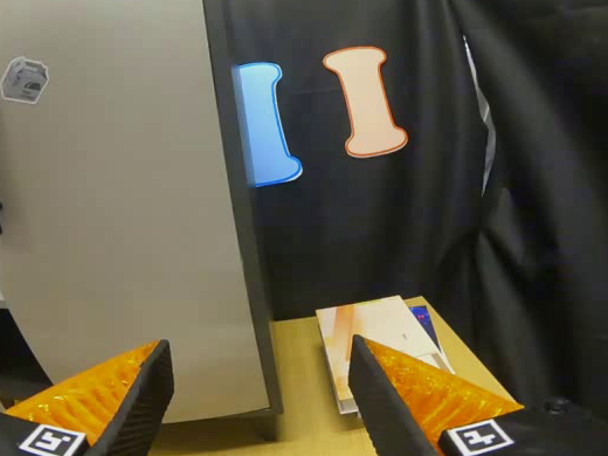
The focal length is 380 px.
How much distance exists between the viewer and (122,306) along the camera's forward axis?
33.2 cm

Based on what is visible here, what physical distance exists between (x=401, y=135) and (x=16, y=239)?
87.9 cm

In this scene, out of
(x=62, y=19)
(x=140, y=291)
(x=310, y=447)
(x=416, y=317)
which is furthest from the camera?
(x=416, y=317)

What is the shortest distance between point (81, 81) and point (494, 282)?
3.448ft

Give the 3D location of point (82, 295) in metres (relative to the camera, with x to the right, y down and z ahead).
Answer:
(-0.216, 0.083, 0.317)

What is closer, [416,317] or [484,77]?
[416,317]

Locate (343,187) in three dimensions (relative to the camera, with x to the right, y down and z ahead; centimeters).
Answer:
(9.8, -11.1, 90.4)

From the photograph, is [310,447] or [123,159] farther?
[310,447]

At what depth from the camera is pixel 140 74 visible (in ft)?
0.845

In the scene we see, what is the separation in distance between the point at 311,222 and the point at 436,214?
0.354 meters

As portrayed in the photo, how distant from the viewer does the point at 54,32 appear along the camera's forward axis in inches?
8.51

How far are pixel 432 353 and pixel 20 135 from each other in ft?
2.008

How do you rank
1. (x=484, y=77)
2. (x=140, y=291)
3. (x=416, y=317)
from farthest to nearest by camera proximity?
(x=484, y=77) → (x=416, y=317) → (x=140, y=291)

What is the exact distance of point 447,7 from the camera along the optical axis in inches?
33.13

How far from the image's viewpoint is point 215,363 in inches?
15.12

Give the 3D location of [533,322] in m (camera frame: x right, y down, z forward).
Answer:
(0.598, 0.290, 0.806)

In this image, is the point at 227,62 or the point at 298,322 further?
the point at 298,322

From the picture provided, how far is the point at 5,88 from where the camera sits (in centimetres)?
21.7

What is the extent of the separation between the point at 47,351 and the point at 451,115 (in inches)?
41.09

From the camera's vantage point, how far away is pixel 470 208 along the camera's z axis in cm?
97.2

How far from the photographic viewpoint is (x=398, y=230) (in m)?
0.977

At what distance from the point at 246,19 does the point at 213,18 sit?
636mm

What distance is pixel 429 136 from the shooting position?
925 millimetres
